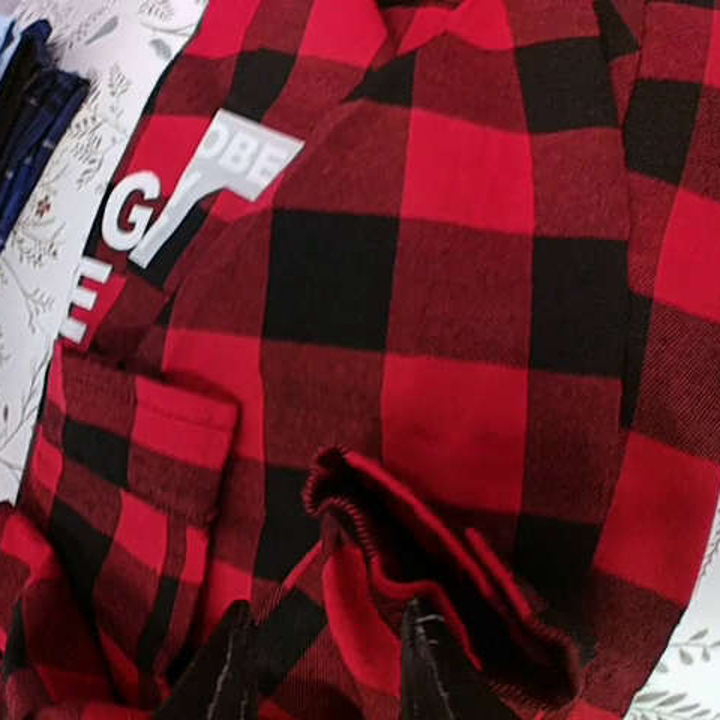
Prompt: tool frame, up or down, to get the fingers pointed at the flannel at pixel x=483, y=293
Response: Up.

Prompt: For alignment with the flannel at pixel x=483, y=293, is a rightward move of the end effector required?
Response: Yes.

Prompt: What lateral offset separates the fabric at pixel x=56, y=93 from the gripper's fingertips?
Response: Left by 155 millimetres.

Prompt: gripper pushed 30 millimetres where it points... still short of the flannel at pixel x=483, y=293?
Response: Yes.

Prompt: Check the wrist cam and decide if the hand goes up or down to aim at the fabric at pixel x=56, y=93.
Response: Up.

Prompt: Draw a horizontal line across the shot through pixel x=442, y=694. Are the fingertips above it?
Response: Yes.

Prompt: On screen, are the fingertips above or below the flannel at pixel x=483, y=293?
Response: Below.

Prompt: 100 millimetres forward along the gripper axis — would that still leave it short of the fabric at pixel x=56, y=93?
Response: Yes.

